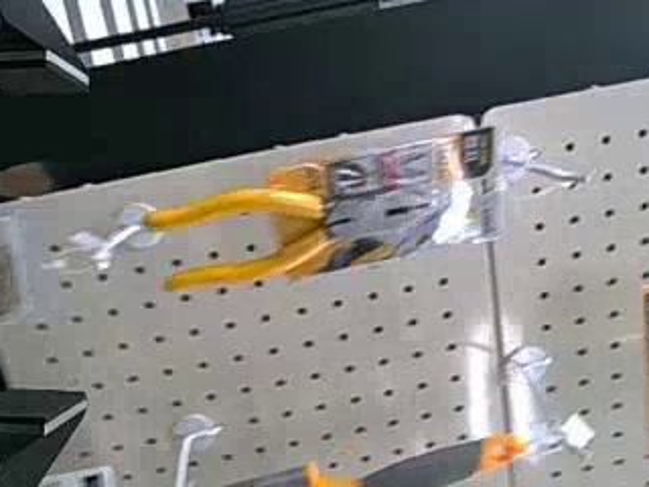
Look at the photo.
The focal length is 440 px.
Let me know the depth of the surface at (631, 248). Measure in mm.
approximately 364 millimeters
Let me know the depth of the pliers near (301, 203). Measure in mm.
approximately 239 millimeters
Let me know the depth of the surface at (41, 272). Measure in mm.
approximately 322 millimeters
